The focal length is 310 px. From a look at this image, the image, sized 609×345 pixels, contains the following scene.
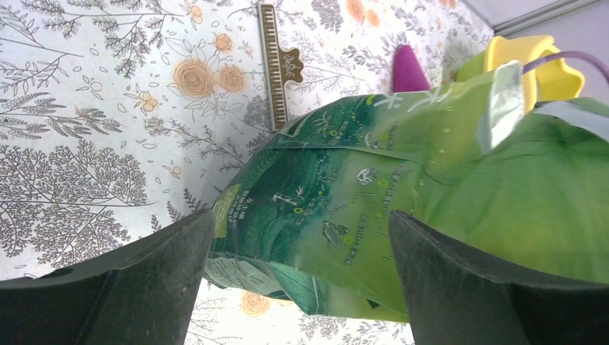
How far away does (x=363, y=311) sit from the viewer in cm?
16.5

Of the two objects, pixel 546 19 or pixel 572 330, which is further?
pixel 546 19

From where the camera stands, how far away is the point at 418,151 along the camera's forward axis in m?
0.190

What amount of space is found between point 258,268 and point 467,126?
0.158 meters

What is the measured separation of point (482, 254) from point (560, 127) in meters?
0.088

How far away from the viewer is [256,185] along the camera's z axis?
0.769 ft

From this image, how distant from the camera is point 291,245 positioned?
183 mm

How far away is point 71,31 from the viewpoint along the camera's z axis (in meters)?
0.248

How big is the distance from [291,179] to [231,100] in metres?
0.153

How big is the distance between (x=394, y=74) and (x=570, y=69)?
0.410 meters

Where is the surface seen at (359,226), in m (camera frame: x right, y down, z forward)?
(0.031, 0.029, 0.179)

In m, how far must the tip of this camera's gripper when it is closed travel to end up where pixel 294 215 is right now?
0.052

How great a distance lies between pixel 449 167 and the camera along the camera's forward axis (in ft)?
0.579

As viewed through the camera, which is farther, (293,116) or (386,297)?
(293,116)

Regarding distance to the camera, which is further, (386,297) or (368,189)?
(368,189)

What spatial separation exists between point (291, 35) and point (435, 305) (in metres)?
0.366

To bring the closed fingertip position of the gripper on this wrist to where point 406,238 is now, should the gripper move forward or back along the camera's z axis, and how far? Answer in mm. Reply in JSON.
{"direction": "back", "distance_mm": 23}

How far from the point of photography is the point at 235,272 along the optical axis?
240 mm

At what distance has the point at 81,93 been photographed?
0.250 metres

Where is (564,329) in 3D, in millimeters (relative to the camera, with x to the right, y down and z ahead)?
(44, 26, 53)

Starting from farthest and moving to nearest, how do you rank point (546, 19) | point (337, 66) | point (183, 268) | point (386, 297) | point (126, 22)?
point (546, 19) > point (337, 66) > point (126, 22) > point (386, 297) > point (183, 268)

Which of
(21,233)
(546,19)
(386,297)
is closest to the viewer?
(386,297)

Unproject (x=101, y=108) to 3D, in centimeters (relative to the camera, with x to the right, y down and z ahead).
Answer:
(-17.2, -5.6, 25.7)

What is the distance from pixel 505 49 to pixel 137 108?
1.969 feet

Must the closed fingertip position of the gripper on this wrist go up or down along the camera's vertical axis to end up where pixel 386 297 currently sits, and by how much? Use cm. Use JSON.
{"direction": "down", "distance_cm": 4.1}

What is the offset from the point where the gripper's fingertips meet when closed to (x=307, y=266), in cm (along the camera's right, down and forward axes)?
(0.3, 3.2, 2.4)

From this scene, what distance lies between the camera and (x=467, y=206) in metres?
0.138
